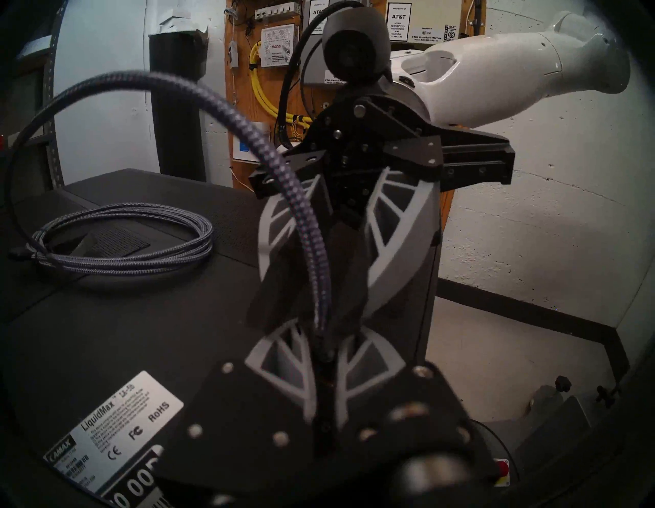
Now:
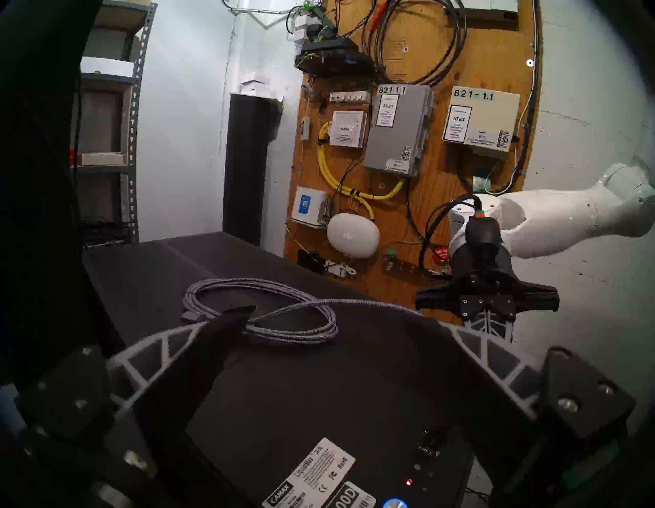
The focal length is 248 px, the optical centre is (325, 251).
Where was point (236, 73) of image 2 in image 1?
[155, 13]
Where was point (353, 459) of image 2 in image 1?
[180, 405]
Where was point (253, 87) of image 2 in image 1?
[172, 24]
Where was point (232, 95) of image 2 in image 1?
[151, 37]
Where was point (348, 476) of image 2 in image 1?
[159, 435]
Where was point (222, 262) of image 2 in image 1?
[110, 192]
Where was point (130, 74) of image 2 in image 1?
[47, 45]
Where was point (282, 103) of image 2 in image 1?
[206, 34]
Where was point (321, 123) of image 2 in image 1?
[250, 45]
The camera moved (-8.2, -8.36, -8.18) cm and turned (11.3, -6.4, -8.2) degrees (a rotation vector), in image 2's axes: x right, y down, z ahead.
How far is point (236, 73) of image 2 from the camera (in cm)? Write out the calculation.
Same point in image 1: (155, 13)
Lens distortion: too large to triangulate
Depth ≈ 146.1 cm
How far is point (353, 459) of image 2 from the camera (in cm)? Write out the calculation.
Same point in image 1: (180, 405)
Lens distortion: too large to triangulate
Depth ≈ 16.8 cm
